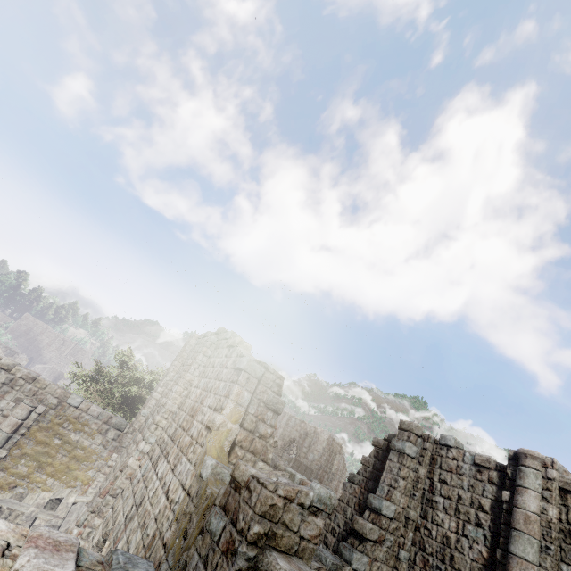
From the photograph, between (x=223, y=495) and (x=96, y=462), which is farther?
(x=96, y=462)

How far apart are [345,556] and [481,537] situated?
4.60m

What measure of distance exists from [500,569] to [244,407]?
905 centimetres

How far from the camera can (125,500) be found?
32.3 ft

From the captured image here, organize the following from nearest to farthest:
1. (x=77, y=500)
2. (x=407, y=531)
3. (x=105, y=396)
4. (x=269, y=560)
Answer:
(x=269, y=560), (x=407, y=531), (x=77, y=500), (x=105, y=396)

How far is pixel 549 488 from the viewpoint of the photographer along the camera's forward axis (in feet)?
29.0

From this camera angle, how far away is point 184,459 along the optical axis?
8.29 metres

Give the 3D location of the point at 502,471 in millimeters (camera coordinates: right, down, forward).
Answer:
(7746, 6633, 10180)

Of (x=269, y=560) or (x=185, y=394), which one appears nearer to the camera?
(x=269, y=560)

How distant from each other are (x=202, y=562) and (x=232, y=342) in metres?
7.66

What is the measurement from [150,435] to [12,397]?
7.78 meters

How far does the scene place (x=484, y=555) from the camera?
363 inches

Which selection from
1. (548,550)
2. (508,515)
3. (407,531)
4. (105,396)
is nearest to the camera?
(548,550)

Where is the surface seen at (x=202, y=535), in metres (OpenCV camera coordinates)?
(-1.52, 4.56, 5.20)

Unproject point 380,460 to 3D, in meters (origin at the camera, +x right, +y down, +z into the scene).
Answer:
(4.64, 8.57, 13.95)

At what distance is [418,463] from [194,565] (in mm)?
10976

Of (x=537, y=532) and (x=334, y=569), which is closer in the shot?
(x=537, y=532)

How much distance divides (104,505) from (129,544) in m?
4.01

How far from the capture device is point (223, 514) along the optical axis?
480 cm

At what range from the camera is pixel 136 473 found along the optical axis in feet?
35.6

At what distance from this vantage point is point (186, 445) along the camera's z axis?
8852mm

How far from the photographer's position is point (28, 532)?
3.65 meters

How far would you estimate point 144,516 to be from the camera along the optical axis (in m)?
7.96
